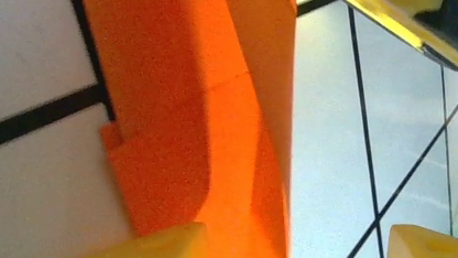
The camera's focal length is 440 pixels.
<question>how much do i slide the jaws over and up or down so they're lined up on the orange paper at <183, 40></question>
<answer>0.026 m left / 0.038 m up</answer>
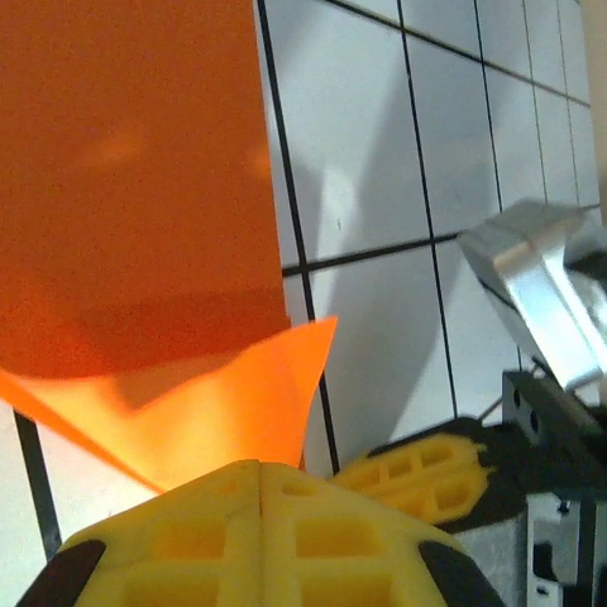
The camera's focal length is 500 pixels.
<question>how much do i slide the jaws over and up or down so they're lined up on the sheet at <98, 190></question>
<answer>0.037 m left / 0.044 m up</answer>
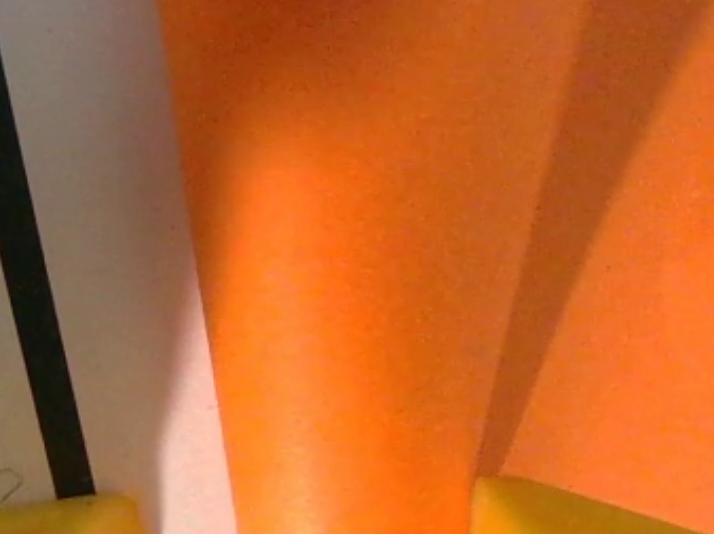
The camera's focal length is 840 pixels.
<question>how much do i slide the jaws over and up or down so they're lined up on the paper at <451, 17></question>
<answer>0.016 m right / 0.052 m up</answer>
